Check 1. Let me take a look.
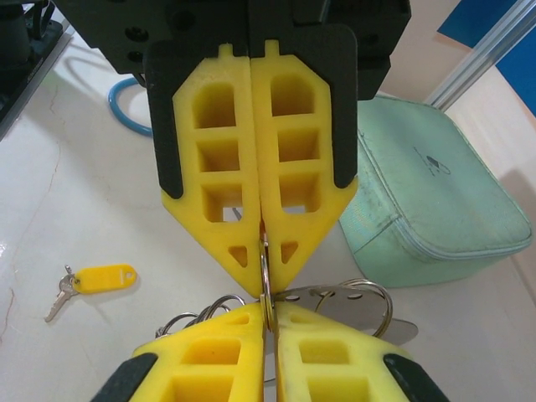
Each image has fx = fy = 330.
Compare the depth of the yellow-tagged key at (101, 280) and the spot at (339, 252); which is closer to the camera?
The yellow-tagged key at (101, 280).
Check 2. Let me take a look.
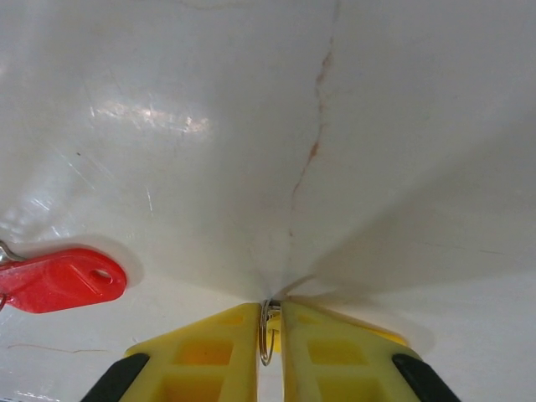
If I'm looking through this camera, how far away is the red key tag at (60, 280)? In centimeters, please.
9.9 centimetres.
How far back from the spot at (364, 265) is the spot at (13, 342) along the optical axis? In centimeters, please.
5.4 centimetres.
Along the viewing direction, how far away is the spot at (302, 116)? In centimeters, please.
6.1 centimetres.
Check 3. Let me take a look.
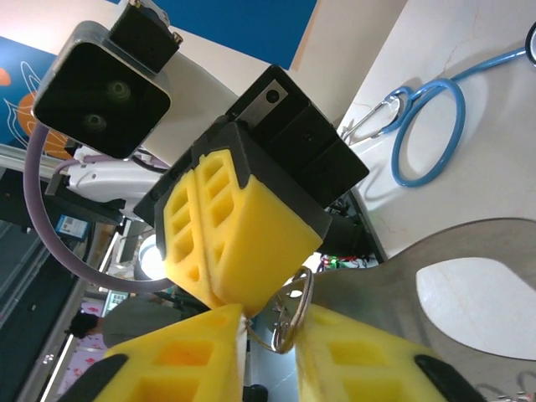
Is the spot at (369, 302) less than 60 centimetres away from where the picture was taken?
Yes.
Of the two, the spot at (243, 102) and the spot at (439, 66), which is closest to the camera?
The spot at (243, 102).
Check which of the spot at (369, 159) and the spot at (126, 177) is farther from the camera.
The spot at (369, 159).
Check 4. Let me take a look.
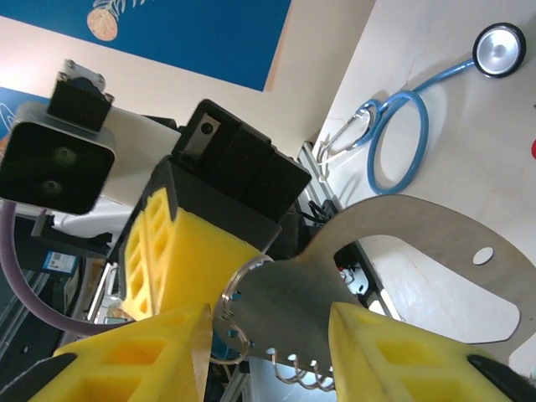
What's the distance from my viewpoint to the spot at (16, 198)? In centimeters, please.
14.8 centimetres.
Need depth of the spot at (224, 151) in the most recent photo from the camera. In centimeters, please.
16.6 centimetres.
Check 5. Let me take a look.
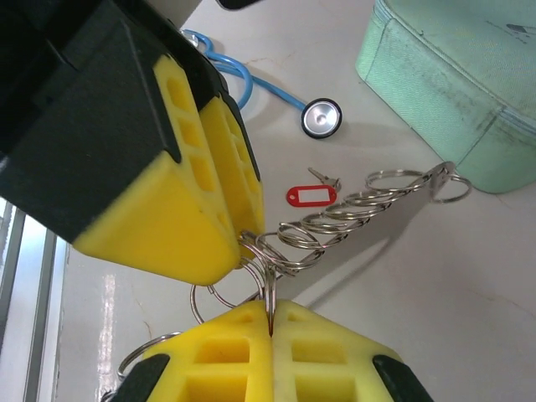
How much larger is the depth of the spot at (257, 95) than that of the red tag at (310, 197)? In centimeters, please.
8.0 centimetres.
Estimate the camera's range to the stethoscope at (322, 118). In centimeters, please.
36.4 centimetres.
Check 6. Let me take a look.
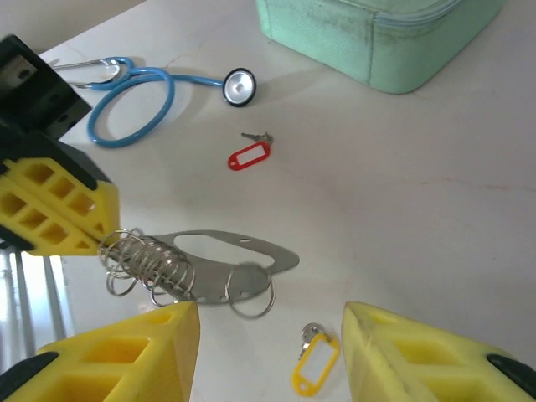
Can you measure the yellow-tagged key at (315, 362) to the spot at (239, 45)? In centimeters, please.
40.7 centimetres.
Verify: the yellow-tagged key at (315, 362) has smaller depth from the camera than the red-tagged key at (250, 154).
Yes.
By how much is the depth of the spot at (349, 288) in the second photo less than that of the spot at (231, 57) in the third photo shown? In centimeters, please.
52.4 centimetres.
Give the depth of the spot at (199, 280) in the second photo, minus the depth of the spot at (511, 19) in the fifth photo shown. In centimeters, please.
-26.3 centimetres.
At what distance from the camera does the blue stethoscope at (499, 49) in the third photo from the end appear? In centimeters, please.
28.5 centimetres.
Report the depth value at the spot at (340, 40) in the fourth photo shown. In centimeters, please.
61.8 centimetres.
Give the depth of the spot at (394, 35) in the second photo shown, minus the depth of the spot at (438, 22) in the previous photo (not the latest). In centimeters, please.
-29.3 centimetres.
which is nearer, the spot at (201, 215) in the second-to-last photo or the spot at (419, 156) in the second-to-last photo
The spot at (201, 215) in the second-to-last photo.
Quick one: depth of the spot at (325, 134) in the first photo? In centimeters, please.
8.4 centimetres.
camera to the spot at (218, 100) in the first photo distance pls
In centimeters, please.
8.7 centimetres.
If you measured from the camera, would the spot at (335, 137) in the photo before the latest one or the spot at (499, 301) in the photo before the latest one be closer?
The spot at (499, 301) in the photo before the latest one.
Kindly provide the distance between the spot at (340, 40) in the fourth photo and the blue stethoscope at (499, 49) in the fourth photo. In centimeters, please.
38.0 centimetres.
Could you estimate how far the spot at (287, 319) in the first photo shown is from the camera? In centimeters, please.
7.8 centimetres.
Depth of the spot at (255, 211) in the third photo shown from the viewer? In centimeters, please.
9.9 centimetres.
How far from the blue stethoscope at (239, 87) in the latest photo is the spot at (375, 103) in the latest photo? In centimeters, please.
15.8 centimetres.
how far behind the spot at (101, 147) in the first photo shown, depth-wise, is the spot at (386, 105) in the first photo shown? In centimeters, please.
11.3 centimetres.
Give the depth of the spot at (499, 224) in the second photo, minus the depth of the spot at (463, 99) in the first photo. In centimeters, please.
-66.4 centimetres.
